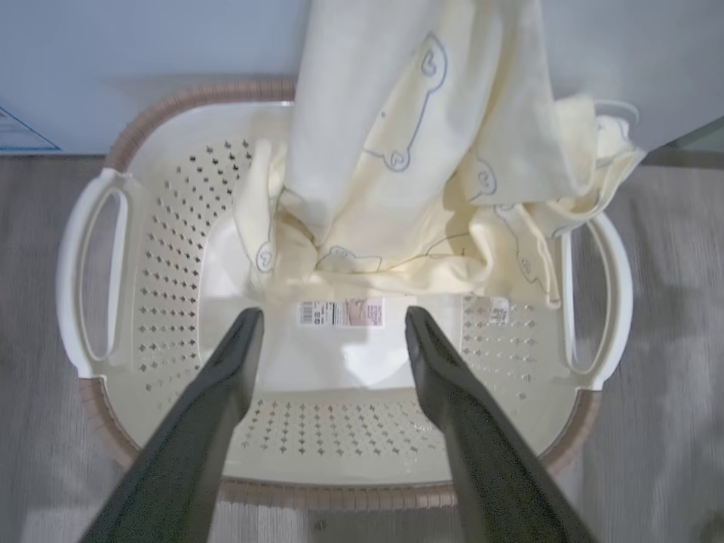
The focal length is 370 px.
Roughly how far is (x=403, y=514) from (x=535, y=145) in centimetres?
33.4

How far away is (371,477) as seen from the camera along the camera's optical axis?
208 millimetres

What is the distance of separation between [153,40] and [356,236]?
17.1cm

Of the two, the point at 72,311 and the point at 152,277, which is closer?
the point at 72,311

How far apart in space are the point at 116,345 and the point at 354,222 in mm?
172

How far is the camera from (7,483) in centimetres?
31.4

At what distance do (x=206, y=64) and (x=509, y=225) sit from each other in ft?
0.729

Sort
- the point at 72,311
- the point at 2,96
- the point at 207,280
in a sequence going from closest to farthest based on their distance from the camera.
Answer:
the point at 72,311 < the point at 2,96 < the point at 207,280

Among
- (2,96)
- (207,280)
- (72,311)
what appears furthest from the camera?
(207,280)

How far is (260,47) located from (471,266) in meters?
0.212

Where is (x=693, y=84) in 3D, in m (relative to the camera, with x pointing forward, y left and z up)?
(0.230, -0.206, 0.116)

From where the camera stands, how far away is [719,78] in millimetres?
223

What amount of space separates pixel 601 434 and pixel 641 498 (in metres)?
0.079

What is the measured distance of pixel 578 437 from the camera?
0.211 metres

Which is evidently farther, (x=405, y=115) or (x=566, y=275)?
(x=566, y=275)

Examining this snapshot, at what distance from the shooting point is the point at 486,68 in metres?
0.153

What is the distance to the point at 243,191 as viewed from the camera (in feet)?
0.758

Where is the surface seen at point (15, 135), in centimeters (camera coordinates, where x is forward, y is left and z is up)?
(28.3, 29.5, 11.6)

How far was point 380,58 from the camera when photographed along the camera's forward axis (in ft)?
0.488

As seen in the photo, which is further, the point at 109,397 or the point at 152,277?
the point at 152,277

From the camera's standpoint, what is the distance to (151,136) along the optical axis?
217 mm

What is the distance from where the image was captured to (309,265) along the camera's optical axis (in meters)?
0.301

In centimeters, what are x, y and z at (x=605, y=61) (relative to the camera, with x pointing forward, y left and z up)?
(20.8, -13.7, 11.8)
